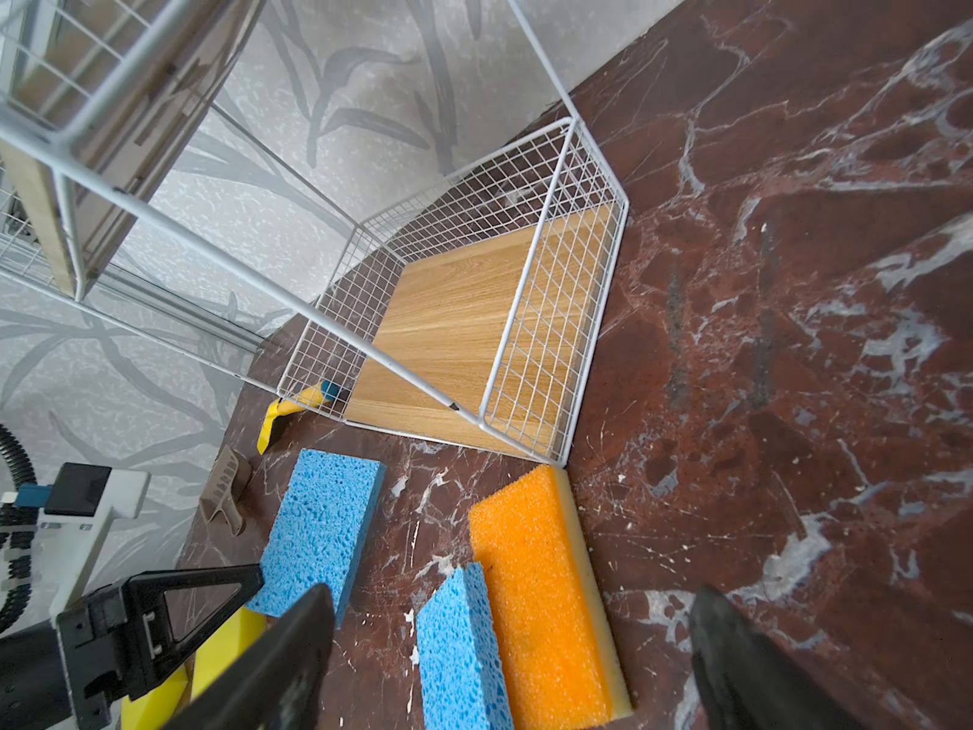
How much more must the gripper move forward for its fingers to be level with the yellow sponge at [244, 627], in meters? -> ~0.191m
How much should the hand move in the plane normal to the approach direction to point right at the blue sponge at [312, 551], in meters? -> left 0.153m, down 0.187m
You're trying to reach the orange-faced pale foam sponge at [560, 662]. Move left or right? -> right
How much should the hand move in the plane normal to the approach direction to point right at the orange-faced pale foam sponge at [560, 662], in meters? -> right 0.028m, down 0.119m
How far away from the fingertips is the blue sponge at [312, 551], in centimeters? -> ~29.8cm
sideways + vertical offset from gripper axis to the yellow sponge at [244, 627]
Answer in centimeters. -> left 25.0cm, down 30.2cm
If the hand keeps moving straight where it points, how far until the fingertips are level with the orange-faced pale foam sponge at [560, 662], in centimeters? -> ~5.4cm
